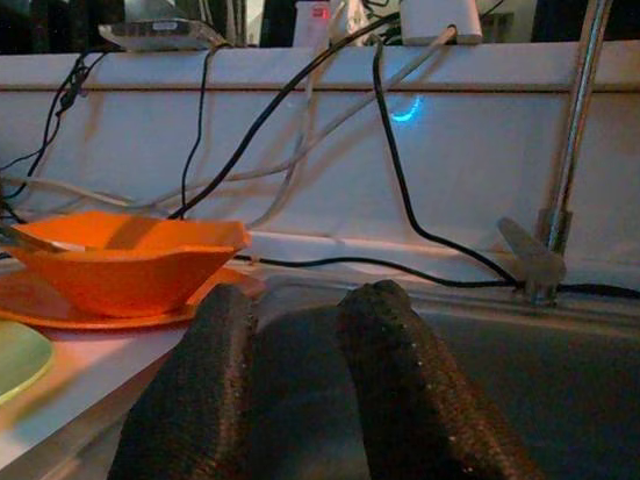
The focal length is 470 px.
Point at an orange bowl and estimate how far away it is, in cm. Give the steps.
Location: (143, 266)
Opposite edges: (15, 257), (214, 272)
Apparent size = √((214 - 15)² + (272 - 257)²) = 200 px
Real size ≈ 12.2 cm
Depth = focal length × real size / apparent size = 470 × 12.2 / 200 = 28.7 cm
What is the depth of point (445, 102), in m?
0.454
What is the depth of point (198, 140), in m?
0.526
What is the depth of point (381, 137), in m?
0.485
